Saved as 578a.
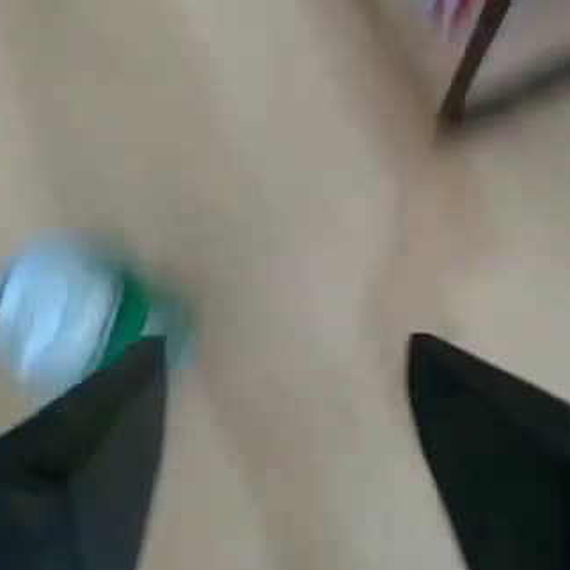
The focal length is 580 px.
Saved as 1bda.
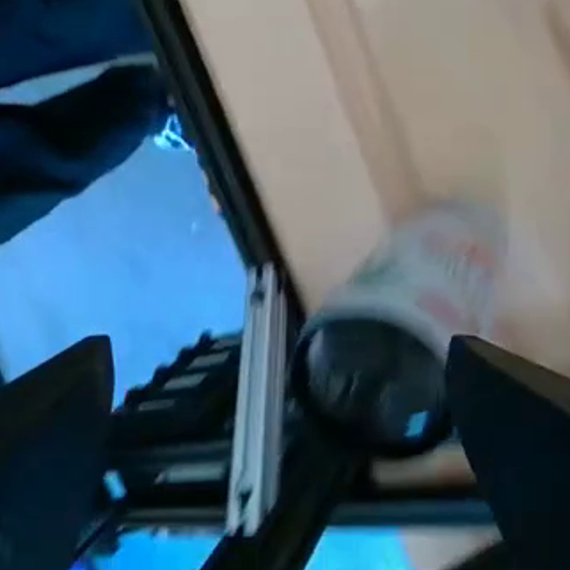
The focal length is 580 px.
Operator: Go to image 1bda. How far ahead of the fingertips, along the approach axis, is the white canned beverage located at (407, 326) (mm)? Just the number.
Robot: 55
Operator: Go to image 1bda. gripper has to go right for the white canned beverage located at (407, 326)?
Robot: yes
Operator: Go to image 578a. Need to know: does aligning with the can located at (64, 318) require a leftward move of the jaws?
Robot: yes
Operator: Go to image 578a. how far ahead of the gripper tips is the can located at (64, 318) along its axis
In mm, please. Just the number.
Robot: 104
